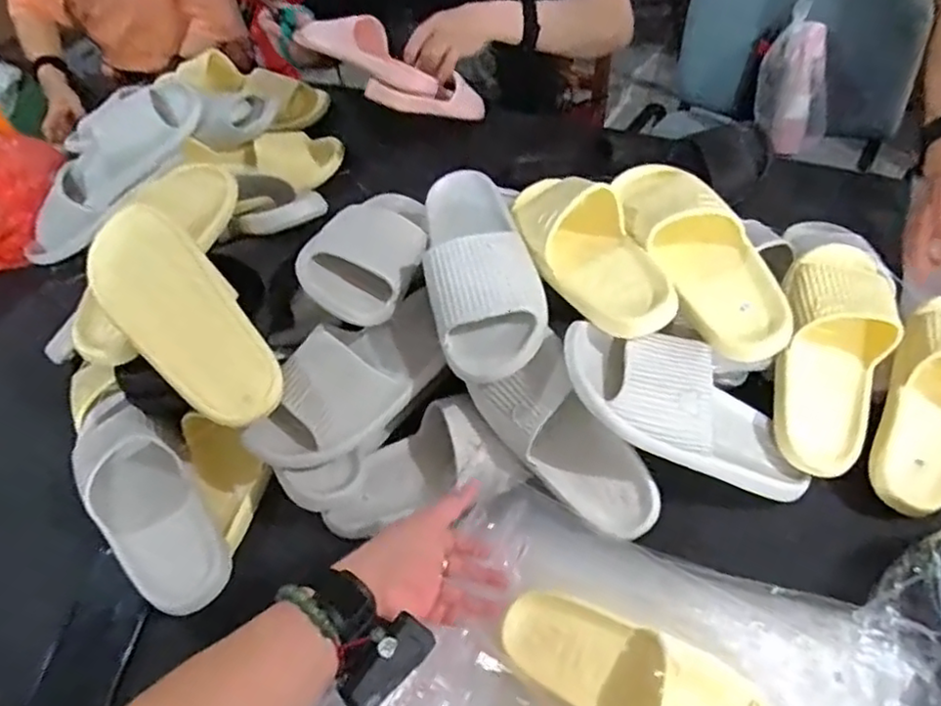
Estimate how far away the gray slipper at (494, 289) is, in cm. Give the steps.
Edges: (456, 171), (507, 377)
Actual span parallel to the image plane ≈ 21.7 cm
Span in the image = √((507 - 456)² + (377 - 171)²) = 212 px
Focal length ≈ 660 px
Depth = focal length × actual span / span in the image = 660 × 21.7 / 212 = 67.6 cm
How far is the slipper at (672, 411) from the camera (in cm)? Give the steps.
Edges: (573, 385), (810, 479)
Actual span parallel to the image plane ≈ 24.6 cm
Span in the image = √((810 - 573)² + (479 - 385)²) = 255 px
Depth = focal length × actual span / span in the image = 660 × 24.6 / 255 = 63.7 cm
